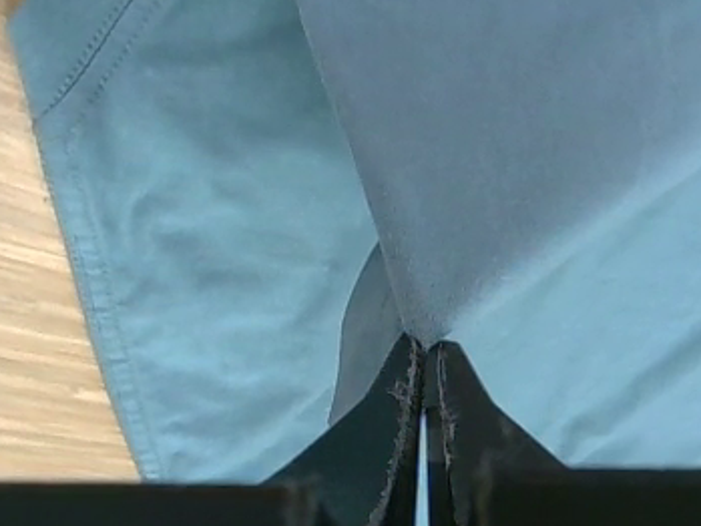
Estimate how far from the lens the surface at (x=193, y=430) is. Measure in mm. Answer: ~298 millimeters
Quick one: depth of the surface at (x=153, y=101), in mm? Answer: ~232 millimeters
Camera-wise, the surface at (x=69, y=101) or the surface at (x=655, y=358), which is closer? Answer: The surface at (x=69, y=101)
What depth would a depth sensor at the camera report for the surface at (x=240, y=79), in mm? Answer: ~236 millimeters
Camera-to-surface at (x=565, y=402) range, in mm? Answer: ~359 millimeters
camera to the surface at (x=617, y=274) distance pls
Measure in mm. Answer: ~328 millimeters
